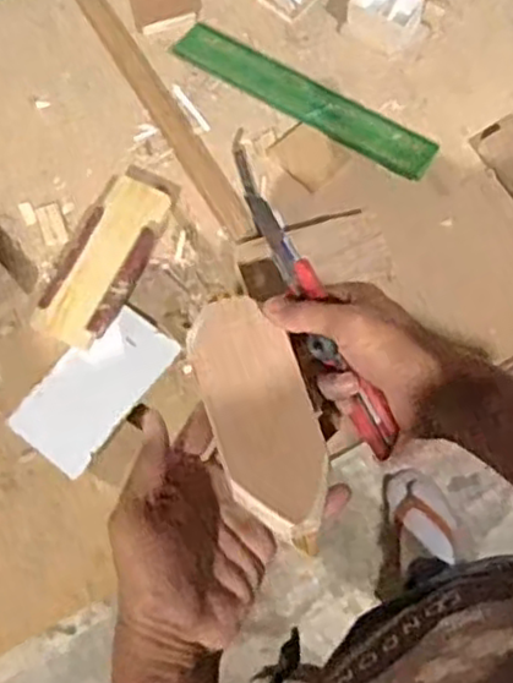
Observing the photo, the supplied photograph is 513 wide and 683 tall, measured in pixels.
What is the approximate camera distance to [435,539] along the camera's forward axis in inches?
52.77

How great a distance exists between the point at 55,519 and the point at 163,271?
211mm

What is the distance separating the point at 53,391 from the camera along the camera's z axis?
2.125 ft

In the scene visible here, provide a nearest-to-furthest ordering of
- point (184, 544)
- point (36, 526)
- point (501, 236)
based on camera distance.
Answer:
point (184, 544), point (36, 526), point (501, 236)

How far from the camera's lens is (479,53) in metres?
0.74

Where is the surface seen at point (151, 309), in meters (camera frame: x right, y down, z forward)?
(-0.086, -0.027, 0.667)

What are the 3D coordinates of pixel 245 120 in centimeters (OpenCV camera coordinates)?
(-1.0, -20.0, 71.8)

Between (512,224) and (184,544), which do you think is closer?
(184,544)

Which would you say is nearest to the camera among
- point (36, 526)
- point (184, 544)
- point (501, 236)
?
point (184, 544)

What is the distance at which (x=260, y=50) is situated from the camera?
745mm

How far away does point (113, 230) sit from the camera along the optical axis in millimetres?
664

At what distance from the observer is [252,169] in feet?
2.31

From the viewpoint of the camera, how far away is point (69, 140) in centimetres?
71.4

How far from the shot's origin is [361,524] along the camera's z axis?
1.41 meters

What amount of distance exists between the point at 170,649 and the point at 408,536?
0.96 meters

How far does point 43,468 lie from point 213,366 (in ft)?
0.67

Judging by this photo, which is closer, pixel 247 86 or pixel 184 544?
pixel 184 544

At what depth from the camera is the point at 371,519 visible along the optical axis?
1.41m

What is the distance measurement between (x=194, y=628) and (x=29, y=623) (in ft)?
0.70

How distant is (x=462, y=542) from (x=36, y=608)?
89.1cm

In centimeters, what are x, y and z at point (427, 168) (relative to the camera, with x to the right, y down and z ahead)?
(15.3, -15.4, 70.4)

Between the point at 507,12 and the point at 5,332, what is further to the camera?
the point at 507,12

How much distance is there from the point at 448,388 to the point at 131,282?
302 mm
